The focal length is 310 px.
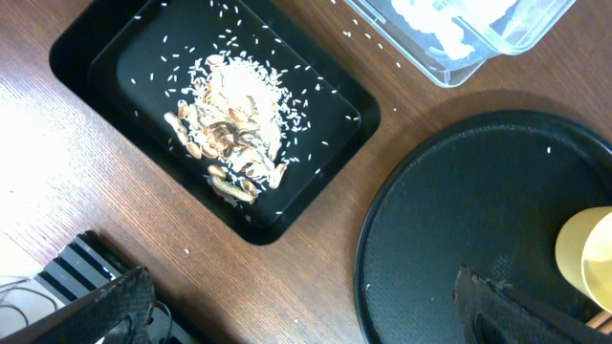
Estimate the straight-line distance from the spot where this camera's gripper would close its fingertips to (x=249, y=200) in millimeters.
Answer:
247

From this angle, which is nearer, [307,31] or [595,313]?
[307,31]

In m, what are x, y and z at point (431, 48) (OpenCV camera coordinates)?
(0.136, -0.136, 0.336)

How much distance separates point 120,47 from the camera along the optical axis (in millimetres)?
321

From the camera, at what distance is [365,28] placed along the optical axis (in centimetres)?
34.2

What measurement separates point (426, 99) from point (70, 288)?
1.401ft

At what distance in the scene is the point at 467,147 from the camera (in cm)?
35.5

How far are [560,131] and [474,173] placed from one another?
0.112 metres

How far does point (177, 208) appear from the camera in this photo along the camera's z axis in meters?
0.333

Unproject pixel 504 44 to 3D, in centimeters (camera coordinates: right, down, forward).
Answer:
(15.6, -10.1, 24.2)

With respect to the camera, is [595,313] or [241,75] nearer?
[241,75]

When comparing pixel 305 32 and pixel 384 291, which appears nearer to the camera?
pixel 305 32

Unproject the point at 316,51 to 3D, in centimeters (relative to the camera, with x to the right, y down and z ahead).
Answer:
(0.9, -12.6, 31.9)

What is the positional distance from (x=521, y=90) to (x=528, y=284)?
23.2 cm

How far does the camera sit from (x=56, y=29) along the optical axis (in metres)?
0.315

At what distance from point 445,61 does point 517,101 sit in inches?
4.17

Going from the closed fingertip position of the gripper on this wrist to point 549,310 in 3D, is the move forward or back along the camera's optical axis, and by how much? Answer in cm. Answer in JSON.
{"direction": "back", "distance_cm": 3.0}

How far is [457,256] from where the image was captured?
0.360 m

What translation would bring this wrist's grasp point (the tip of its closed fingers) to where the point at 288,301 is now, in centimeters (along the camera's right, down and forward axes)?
(-2.0, 11.1, 25.3)

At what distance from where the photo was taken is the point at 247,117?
1.084 ft

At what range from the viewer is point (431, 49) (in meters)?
0.337

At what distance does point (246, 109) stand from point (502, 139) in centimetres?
29.5

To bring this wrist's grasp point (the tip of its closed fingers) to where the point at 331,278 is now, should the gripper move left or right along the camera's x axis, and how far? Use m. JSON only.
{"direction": "right", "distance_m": 0.028}

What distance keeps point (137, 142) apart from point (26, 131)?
0.117 meters

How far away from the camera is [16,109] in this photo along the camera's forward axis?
315mm
